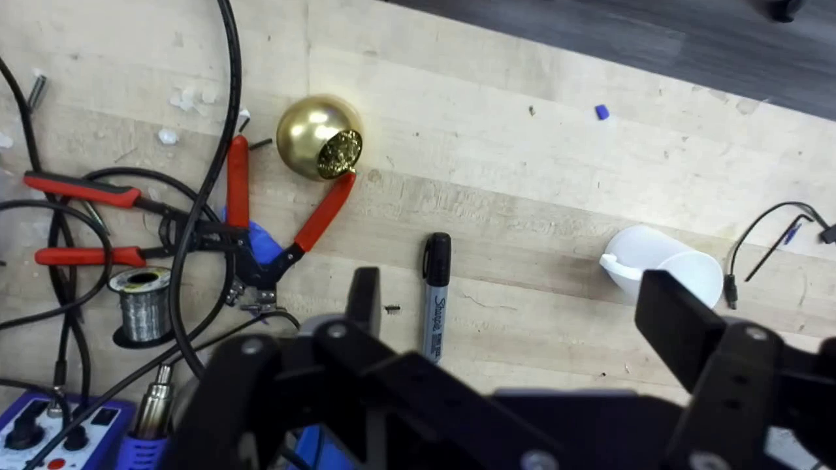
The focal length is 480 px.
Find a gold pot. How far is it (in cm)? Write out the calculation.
Position in the image: (317, 132)
Edges: (276, 138), (361, 138)
Size in the image = 361 - 276 = 85 px
Physical size ≈ 6.4 cm
Distance from the camera = focal length * physical size / size in the image = 480 * 6.4 / 85 = 36.1 cm
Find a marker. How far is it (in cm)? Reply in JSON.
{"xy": [436, 249], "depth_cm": 44.7}
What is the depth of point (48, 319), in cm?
45.1
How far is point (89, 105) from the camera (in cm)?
39.3
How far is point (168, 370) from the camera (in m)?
0.435
